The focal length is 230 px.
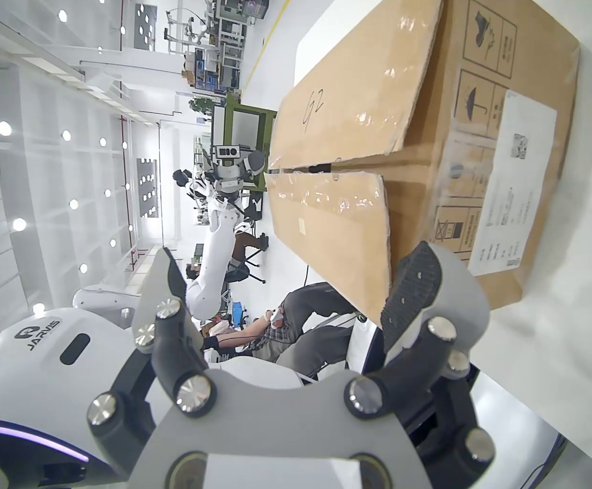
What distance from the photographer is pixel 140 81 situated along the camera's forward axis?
497.9 cm

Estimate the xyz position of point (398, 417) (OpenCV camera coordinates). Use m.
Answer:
(0.026, 0.045, 0.057)

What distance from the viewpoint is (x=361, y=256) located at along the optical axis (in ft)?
0.623

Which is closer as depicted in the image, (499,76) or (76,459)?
(499,76)

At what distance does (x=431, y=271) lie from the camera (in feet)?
0.268

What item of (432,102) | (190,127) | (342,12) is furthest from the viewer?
(190,127)

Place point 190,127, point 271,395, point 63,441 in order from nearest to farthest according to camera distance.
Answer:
point 271,395
point 63,441
point 190,127

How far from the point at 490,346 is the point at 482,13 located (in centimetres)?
30.0

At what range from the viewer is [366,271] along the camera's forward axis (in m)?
0.185

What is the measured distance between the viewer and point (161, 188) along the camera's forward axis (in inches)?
239.73

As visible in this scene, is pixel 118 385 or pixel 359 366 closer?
pixel 118 385

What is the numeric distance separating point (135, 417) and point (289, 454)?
0.160 ft

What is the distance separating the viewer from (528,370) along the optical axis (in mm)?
207

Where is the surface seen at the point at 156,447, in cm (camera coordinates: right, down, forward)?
(-3.2, 4.6, 4.8)

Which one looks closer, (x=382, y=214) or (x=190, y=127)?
(x=382, y=214)

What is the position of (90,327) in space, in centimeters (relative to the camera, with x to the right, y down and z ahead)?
(-39.1, 15.8, 40.4)

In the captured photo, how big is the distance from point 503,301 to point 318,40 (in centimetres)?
74.0

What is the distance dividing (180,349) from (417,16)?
0.208 meters

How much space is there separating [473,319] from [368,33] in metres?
0.214

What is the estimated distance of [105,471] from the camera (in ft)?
0.977

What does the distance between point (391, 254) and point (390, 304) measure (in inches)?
3.18

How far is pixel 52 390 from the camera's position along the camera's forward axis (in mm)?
290

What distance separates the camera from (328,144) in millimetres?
212
